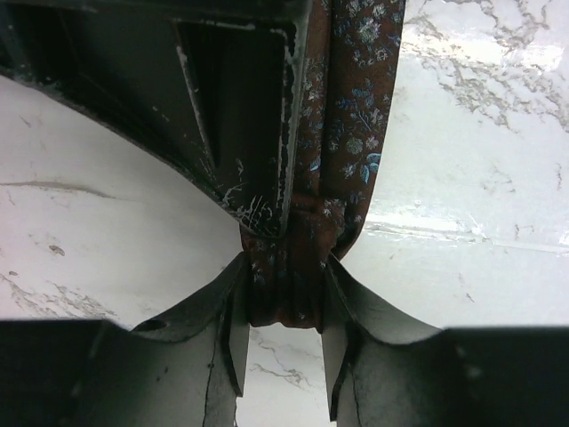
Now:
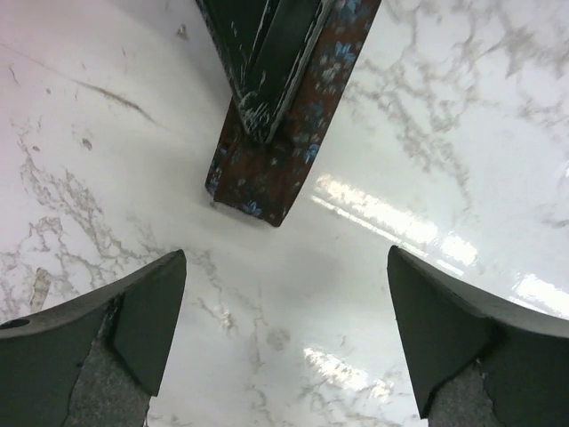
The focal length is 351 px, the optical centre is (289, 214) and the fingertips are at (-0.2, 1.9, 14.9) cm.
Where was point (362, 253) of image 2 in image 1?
[425, 263]
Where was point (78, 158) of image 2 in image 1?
[58, 268]
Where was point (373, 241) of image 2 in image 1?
[440, 246]
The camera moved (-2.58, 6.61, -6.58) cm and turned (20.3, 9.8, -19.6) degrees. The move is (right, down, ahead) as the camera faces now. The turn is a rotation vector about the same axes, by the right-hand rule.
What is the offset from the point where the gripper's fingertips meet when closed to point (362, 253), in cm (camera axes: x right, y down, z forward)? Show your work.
In image 1: (425, 263)
Lens distortion: small
Corrected for the turn = (425, 263) rotated by (-20.3, -9.8, 19.6) degrees = (326, 433)
Shift in y = 433 - 253 = 180 px
Pixels from centre = 433 - 214 = 219 px
Depth = (focal length * move down - pixels from centre * move ahead) / shift = (351 * 6.61 - 219 * (-6.58)) / 180 = (2320.11 - (-1441.02)) / 180 = 3761.13 / 180 = 20.9 cm
Right of the camera = (x - centre x) * depth / focal length = (362 - 289) * 20.9 / 351 = 4.3 cm
Down from the camera = (y - centre y) * depth / focal length = (253 - 214) * 20.9 / 351 = 2.3 cm
From the fingertips = (right, down, depth) - fingertips = (4.3, 2.3, 20.9) - (-0.2, 1.9, 14.9) = (4.5, 0.4, 6.0) cm
Would closing now pinch that exact spot? no
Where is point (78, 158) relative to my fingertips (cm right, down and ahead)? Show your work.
In image 1: (58, 268)
Lens distortion: small
Corrected for the turn = (58, 268) rotated by (-20.3, -9.8, 19.6) degrees = (-97, 307)
Shift in x = -97 - 78 = -175 px
Pixels from centre = -97 - 289 = -386 px
Depth = (focal length * move right - pixels from centre * move ahead) / shift = (351 * (-2.58) - (-386) * (-6.58)) / (-175) = (-905.58 - 2539.88) / (-175) = -3445.46 / (-175) = 19.7 cm
Right of the camera ~ -12.0 cm
Down from the camera ~ -3.2 cm
From the fingertips = (right, down, depth) - fingertips = (-12.0, -3.2, 19.7) - (-0.2, 1.9, 14.9) = (-11.8, -5.1, 4.8) cm
Would closing now pinch that exact spot? no
